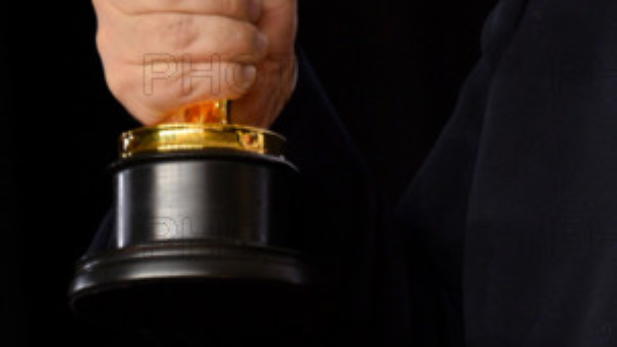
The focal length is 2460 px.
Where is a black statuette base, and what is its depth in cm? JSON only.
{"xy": [197, 243], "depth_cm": 122.5}
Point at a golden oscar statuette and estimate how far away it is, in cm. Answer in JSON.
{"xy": [199, 154], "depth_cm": 125.2}
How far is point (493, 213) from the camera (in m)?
1.382
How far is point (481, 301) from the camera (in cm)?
136.3
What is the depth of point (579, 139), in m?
1.368
